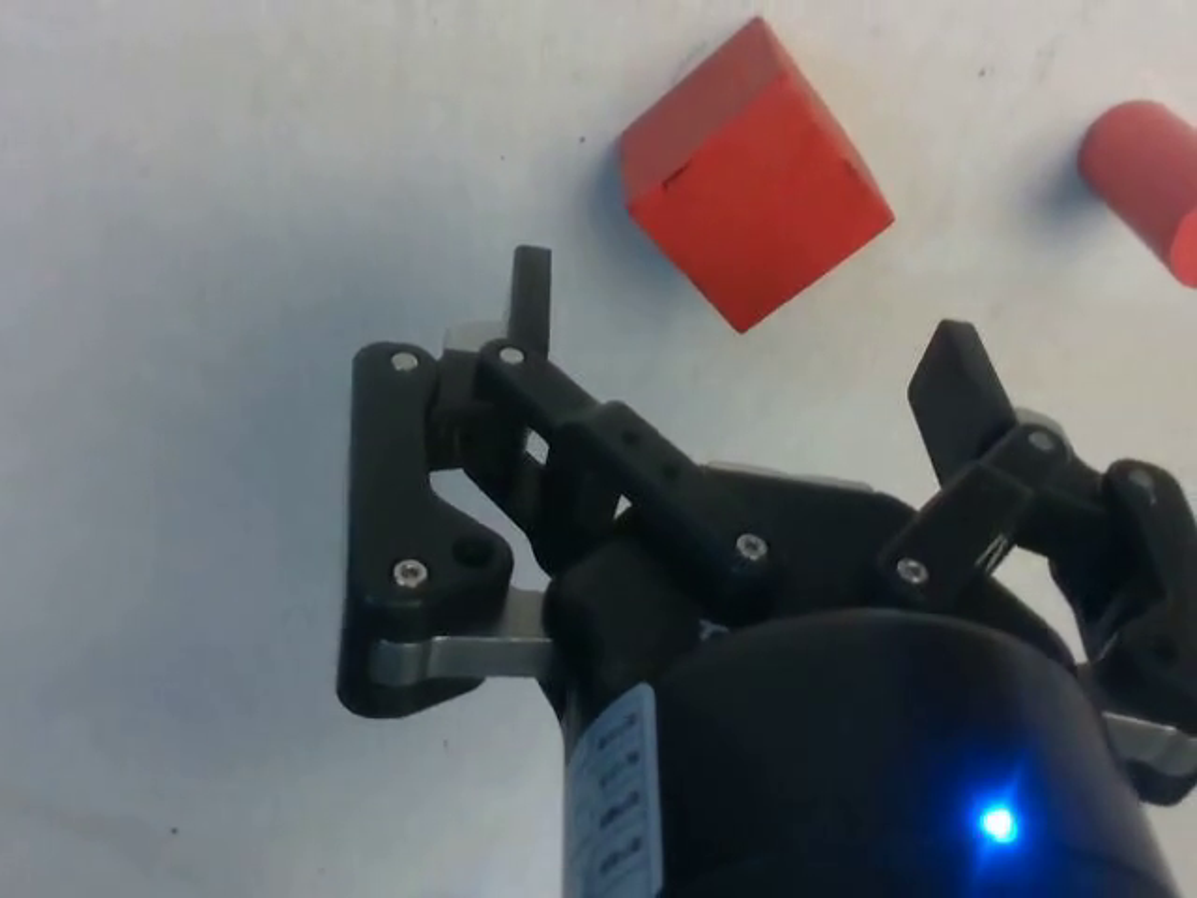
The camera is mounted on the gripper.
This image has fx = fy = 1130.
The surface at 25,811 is 0.0 cm above the table.
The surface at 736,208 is 4.9 cm above the table.
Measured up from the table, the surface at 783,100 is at 5.0 cm.
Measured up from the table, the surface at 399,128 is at 0.0 cm.
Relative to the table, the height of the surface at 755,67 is 3.1 cm.
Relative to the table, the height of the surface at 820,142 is 5.0 cm.
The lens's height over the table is 31.4 cm.
